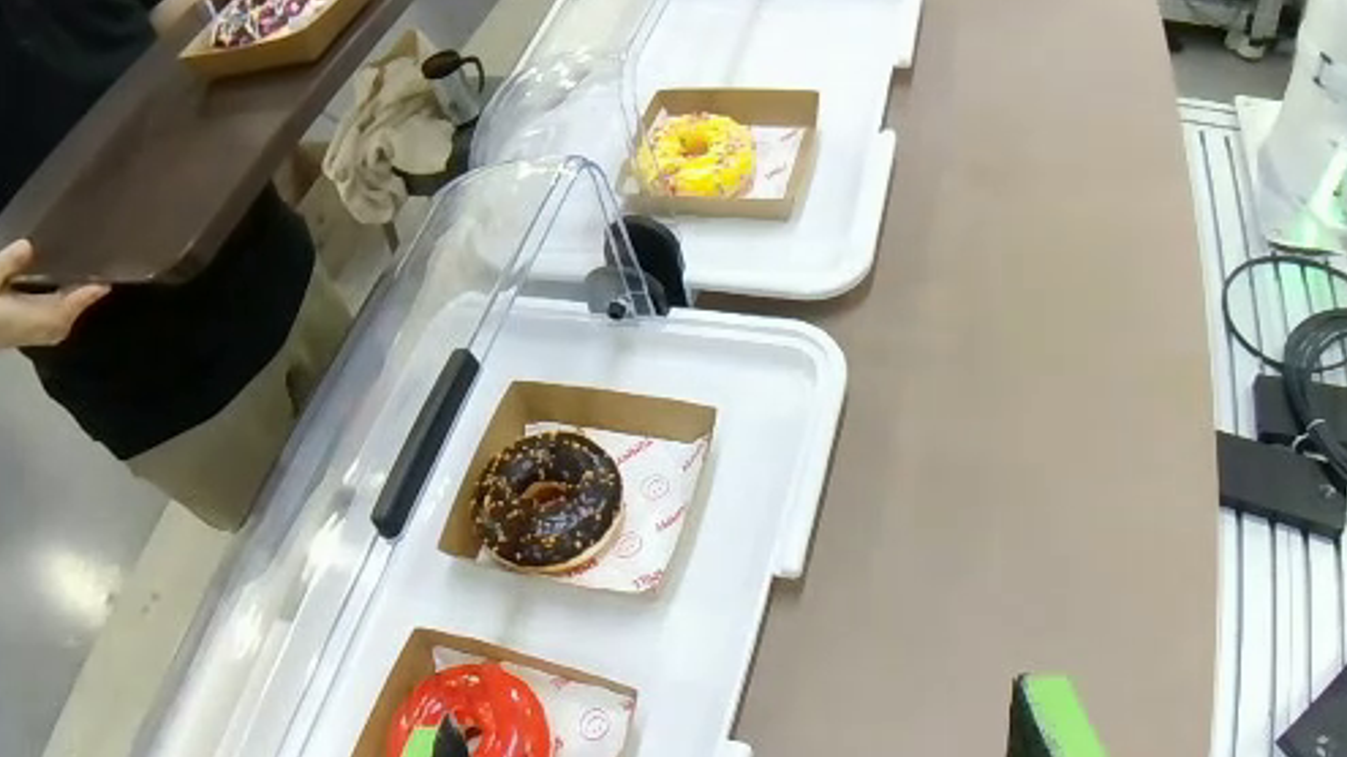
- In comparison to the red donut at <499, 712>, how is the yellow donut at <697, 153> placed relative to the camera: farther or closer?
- farther
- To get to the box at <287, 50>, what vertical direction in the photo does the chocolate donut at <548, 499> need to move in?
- up
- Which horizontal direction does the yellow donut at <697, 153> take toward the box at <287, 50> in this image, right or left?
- left
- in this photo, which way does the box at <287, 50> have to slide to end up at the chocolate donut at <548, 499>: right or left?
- right
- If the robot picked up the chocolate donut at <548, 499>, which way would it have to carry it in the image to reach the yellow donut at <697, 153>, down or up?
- up
